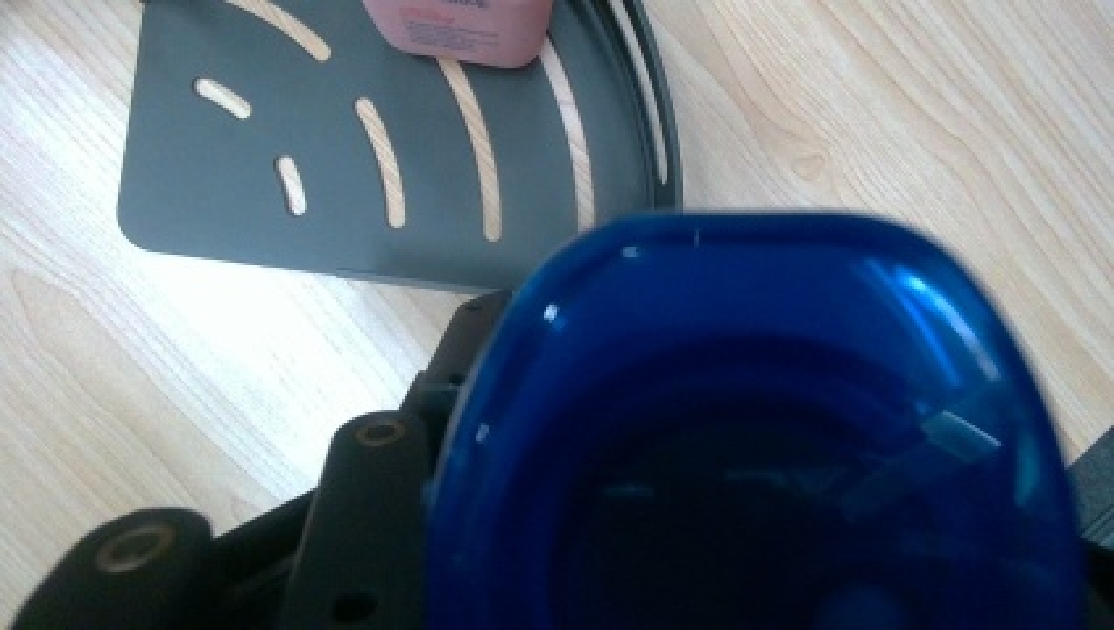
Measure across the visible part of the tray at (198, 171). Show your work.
True size ≈ 21.9 cm
Edge pixels: (127, 147), (676, 147)
Apparent size = 676 − 127 = 549 px
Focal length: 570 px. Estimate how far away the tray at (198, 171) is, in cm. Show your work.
Depth = focal length × true size ÷ apparent size = 570 × 21.9 ÷ 549 = 22.7 cm
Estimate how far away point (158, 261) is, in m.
0.234
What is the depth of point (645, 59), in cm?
21.4
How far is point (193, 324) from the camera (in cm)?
23.5
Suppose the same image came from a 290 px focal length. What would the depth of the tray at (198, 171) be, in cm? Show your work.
Depth = focal length × true size ÷ apparent size = 290 × 21.9 ÷ 549 = 11.6 cm
